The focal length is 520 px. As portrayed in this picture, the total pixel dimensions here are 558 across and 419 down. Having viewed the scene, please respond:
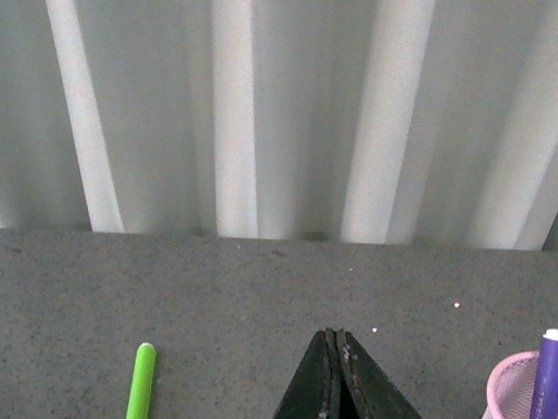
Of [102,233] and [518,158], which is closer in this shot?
[518,158]

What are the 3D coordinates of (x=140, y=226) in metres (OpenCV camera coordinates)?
(-0.160, 0.021, 0.594)

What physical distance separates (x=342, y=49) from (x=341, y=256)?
21.7 centimetres

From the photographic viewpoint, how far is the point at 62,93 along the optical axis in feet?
1.759

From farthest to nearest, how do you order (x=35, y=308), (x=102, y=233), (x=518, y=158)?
(x=102, y=233), (x=518, y=158), (x=35, y=308)

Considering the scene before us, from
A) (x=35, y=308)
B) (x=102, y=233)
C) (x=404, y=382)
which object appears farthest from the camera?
(x=102, y=233)

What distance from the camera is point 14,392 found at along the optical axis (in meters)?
0.392

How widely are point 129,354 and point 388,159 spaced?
0.313 metres

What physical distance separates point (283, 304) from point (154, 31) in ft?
0.947

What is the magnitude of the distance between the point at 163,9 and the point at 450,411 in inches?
17.12

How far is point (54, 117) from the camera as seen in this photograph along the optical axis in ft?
1.820

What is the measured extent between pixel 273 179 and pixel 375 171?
0.108 metres

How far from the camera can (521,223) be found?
1.889ft

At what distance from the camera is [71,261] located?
1.781 ft

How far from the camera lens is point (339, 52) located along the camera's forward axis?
1.691 feet

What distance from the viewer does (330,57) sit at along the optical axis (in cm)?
51.6

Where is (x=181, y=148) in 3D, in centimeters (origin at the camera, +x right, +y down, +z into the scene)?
(-10.8, -6.8, 57.9)

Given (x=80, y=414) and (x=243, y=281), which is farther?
(x=243, y=281)

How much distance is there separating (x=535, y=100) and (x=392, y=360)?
0.296m

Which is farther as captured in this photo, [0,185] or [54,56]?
[0,185]

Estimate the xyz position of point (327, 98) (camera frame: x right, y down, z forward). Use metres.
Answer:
(0.050, -0.113, 0.538)

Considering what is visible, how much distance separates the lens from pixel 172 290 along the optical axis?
0.509m

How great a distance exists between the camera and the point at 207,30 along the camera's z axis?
19.63 inches
